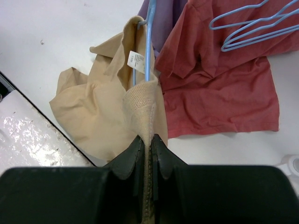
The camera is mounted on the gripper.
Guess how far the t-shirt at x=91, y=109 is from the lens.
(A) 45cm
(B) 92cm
(A)
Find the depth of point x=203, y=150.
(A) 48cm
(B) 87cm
(A)
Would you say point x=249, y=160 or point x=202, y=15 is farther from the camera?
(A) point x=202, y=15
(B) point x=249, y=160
(B)
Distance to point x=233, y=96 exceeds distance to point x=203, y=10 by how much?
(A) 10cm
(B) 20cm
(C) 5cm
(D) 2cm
(B)
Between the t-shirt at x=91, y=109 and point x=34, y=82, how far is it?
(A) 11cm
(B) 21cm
(B)
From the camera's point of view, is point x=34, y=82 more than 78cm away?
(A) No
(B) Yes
(A)
